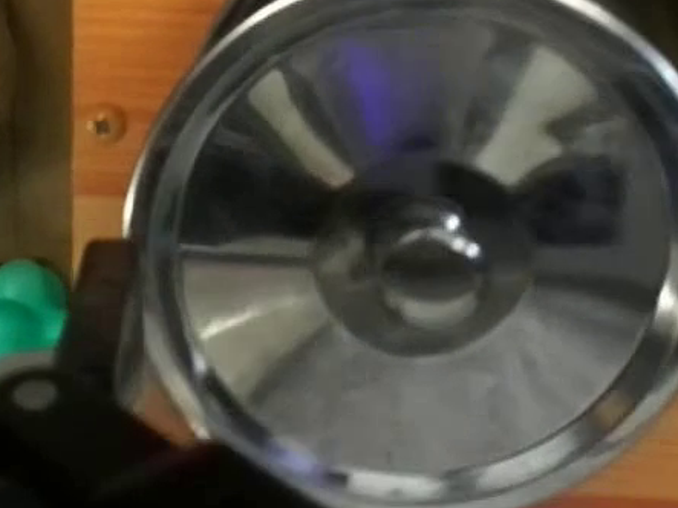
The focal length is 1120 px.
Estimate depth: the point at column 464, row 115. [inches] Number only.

7.1

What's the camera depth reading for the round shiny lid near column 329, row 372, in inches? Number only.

7.6

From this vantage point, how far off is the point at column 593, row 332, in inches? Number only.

7.6

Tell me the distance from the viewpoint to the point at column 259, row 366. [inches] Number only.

7.6

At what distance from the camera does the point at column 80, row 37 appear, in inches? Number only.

8.2

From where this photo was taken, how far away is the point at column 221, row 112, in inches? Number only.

7.0

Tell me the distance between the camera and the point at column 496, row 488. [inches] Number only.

8.0

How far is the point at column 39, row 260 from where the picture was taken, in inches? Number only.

12.8

